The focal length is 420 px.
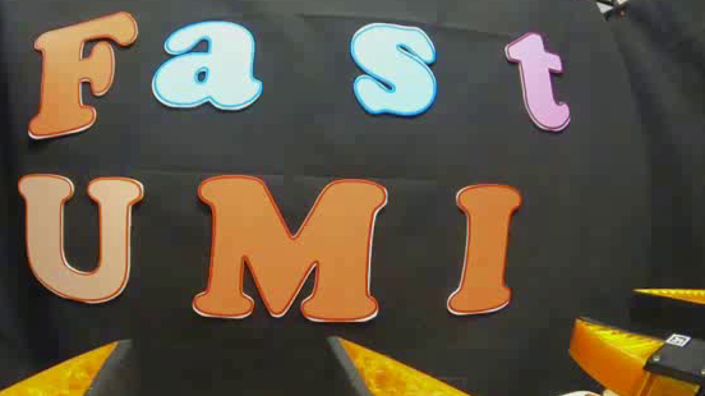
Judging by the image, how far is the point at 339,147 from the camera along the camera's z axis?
2.606 ft

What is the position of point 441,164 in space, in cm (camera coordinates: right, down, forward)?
(18.1, -7.3, 80.9)

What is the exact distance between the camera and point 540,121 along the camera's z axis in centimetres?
82.5

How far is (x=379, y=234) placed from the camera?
0.79 meters

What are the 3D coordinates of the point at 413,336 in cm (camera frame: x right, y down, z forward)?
(13.8, 31.2, 78.4)

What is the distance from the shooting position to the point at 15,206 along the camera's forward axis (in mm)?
742

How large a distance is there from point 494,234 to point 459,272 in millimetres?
112

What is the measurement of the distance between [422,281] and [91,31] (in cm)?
100.0

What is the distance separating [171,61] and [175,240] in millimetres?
446

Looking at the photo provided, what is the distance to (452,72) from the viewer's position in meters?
0.83

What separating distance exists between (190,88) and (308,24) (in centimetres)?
30.6

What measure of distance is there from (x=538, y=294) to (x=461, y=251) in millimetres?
221

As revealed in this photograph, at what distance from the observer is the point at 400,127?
0.81 meters

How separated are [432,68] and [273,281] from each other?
0.59 m

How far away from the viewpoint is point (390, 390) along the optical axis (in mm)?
116

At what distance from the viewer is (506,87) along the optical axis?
83.2 centimetres

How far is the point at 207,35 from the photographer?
79.5 centimetres

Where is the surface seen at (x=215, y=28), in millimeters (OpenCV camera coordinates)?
(-285, -433, 802)
